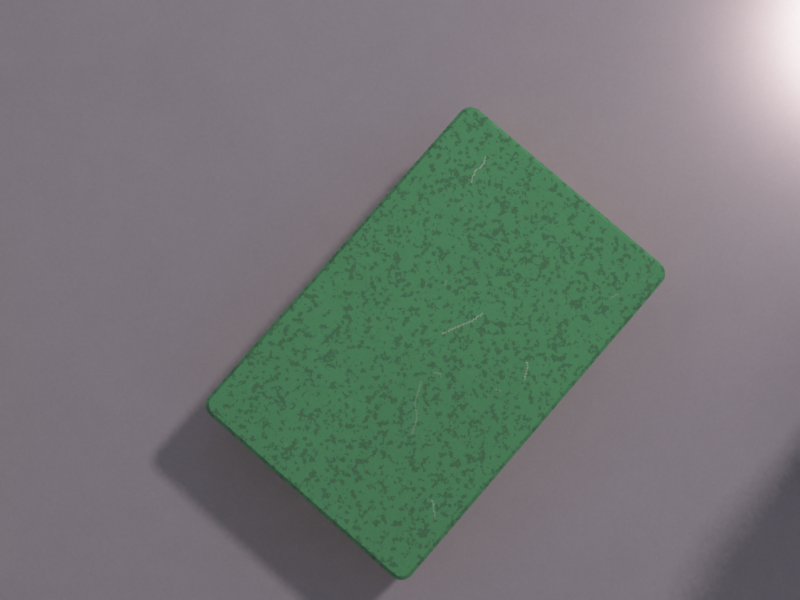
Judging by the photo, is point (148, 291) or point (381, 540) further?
point (148, 291)

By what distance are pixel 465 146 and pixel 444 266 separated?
0.033 metres

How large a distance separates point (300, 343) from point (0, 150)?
113 mm

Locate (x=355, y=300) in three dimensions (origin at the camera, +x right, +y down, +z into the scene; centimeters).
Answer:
(-1.2, 0.0, 35.7)

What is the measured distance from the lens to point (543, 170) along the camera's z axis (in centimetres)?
36.1

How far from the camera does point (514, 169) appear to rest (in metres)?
0.361

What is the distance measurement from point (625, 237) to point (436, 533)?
9.4cm

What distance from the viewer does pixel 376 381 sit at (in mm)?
355

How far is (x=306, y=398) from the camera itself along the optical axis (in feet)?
1.162

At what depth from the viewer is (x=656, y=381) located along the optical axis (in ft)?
1.261

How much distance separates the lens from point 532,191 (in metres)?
0.360

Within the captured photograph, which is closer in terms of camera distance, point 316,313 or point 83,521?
point 316,313

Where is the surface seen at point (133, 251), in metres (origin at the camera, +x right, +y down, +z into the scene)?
(-0.078, -0.014, 0.389)

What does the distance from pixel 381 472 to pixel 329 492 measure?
15 millimetres

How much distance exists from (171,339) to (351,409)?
65 mm

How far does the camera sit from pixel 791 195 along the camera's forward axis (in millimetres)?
390

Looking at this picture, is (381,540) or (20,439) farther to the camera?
(20,439)

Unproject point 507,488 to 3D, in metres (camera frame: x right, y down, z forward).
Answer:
(0.031, 0.054, 0.381)

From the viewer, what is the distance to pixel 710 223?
389mm

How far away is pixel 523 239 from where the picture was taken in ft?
1.177

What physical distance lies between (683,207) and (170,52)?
158 millimetres
